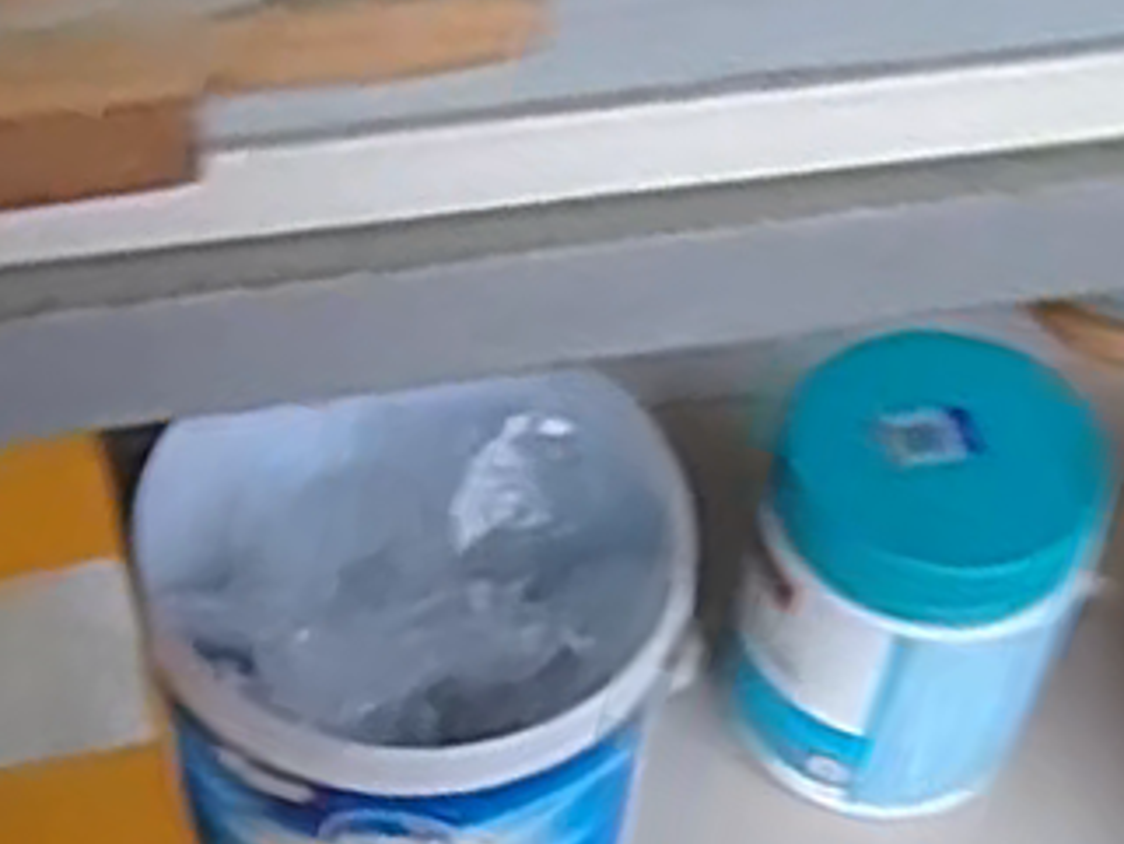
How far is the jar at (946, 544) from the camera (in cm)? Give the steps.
Endpoints: (977, 335), (859, 815)
Actual span ≈ 15.4 cm
Apparent span = sqrt((977 - 859)^2 + (815 - 335)^2) = 494 px
Focal length ≈ 2250 px
Distance = focal length * actual span / apparent span = 2250 * 15.4 / 494 = 70.1 cm
